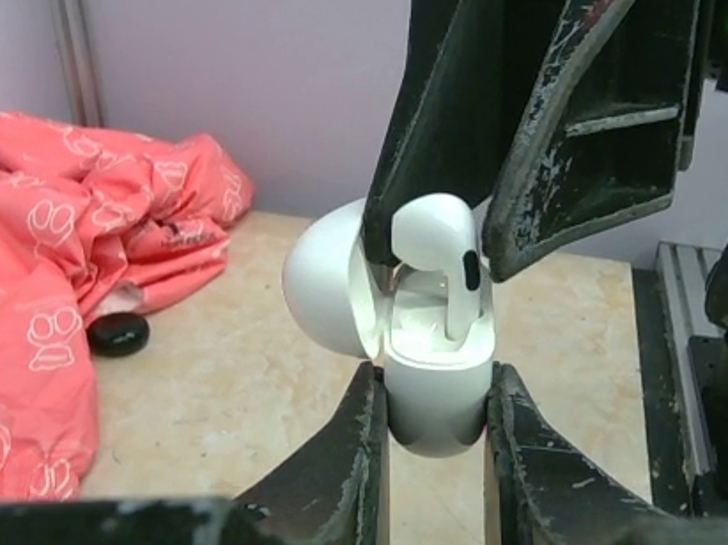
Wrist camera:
closer one (point (x=126, y=514), point (x=604, y=353)) ... point (x=126, y=514)
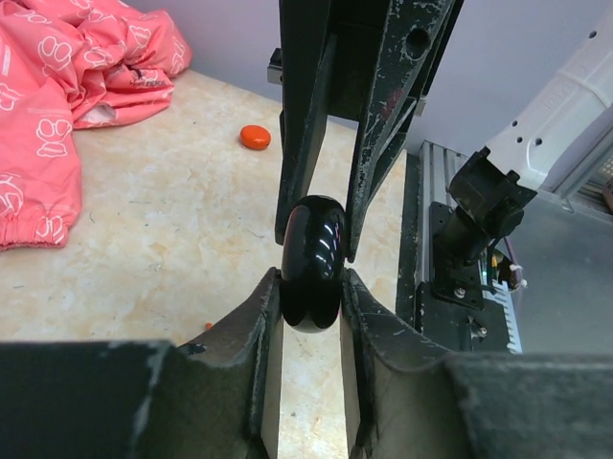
closer one (point (x=527, y=335), point (x=592, y=434)) ... point (x=592, y=434)
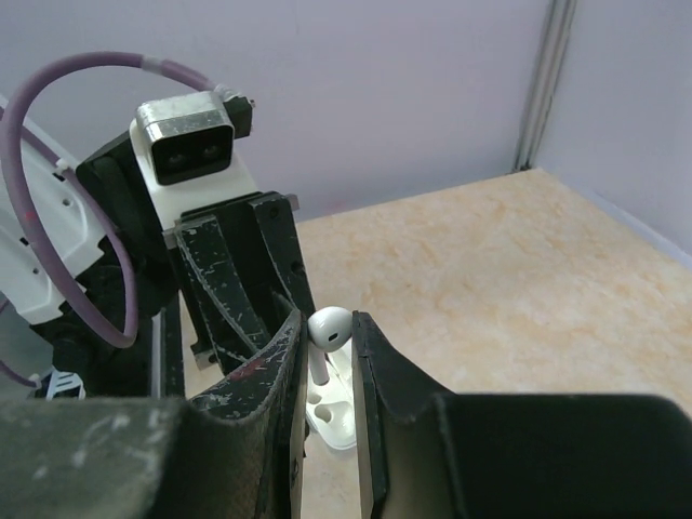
closer one (point (x=650, y=43), point (x=393, y=161)) ... point (x=650, y=43)
